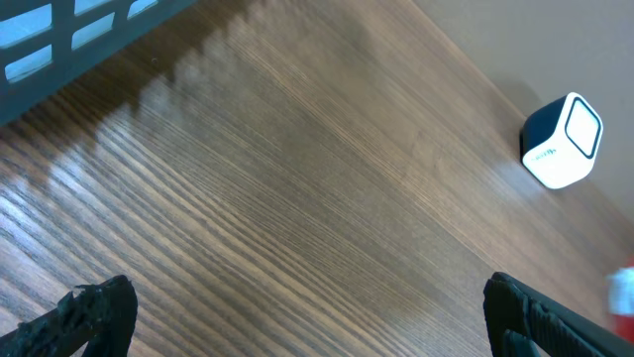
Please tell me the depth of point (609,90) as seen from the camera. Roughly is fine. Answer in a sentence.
The camera sees point (609,90) at a depth of 52 centimetres.
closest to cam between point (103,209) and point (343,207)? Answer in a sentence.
Of point (103,209) and point (343,207), the one in front from the camera's view is point (103,209).
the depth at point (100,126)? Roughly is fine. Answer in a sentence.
Point (100,126) has a depth from the camera of 19 centimetres.
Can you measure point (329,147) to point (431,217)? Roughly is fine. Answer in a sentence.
Measured in 3D, the distance from point (329,147) to point (431,217) is 13 centimetres.
